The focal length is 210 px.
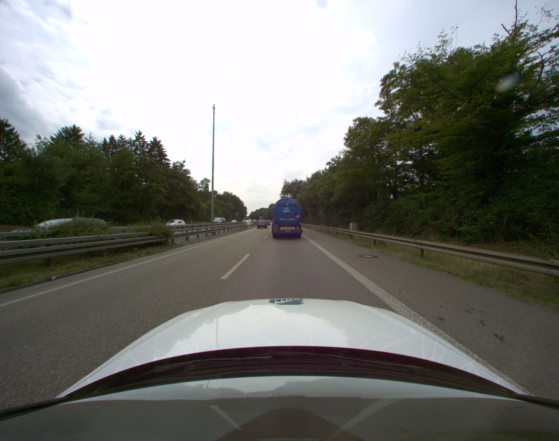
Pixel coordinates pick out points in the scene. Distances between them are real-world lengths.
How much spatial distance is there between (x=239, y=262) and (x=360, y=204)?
58.8 ft

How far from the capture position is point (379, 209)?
19035 mm

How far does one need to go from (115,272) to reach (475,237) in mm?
14233

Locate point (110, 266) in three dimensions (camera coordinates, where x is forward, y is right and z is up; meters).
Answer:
(7.39, -6.11, -1.64)

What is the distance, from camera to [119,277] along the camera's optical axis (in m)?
5.87

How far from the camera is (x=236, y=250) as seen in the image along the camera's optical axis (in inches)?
421

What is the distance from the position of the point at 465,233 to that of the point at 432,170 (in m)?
8.53

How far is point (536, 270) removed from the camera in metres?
4.24

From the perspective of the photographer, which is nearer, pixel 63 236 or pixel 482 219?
pixel 63 236

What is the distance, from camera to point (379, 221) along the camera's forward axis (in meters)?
18.3

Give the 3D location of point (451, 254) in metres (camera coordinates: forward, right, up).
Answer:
(6.35, 5.11, -1.05)

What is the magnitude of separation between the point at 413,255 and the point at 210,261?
26.0 feet

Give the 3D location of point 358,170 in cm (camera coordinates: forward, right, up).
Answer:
(1896, 680, 437)

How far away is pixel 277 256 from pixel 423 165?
13.8 meters

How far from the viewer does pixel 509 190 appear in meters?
8.25

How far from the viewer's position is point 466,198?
32.5ft

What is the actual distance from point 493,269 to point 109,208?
1593 inches

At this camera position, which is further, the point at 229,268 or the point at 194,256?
the point at 194,256

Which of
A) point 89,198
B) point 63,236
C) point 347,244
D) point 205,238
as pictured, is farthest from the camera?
point 89,198

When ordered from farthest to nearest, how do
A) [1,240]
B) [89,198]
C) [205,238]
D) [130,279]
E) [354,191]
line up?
[89,198] → [354,191] → [205,238] → [1,240] → [130,279]

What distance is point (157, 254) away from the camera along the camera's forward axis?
10039 millimetres

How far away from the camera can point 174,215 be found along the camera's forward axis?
4698 centimetres
